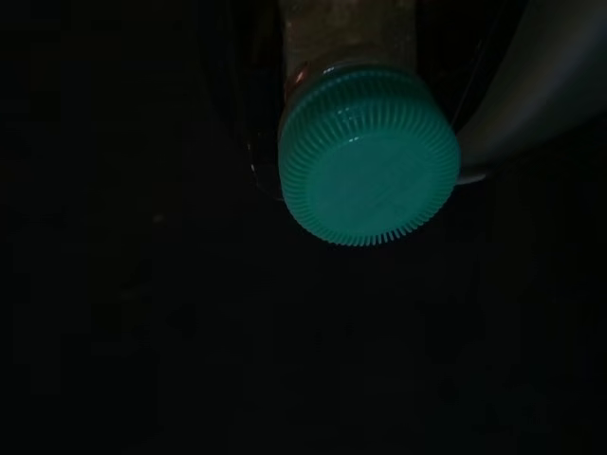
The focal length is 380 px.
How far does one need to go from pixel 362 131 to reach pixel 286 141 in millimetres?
14

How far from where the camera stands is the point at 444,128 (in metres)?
0.066

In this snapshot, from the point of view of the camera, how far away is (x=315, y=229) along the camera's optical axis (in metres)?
0.077

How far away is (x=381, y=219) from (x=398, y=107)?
2.2 cm

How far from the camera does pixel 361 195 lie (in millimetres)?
71

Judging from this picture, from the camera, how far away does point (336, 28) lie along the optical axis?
0.069m

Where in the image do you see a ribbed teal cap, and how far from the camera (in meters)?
(369, 166), 0.067 meters

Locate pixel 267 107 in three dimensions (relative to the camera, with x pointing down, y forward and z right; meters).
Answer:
(-0.026, 0.076, -0.008)

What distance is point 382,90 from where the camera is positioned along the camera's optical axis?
6.2 centimetres

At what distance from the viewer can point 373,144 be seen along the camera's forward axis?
2.54 inches

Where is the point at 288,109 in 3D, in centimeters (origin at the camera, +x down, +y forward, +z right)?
(-2.3, 7.0, -0.3)

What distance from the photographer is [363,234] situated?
79 millimetres

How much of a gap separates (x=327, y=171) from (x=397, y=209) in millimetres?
17

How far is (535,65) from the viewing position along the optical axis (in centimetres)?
10.8
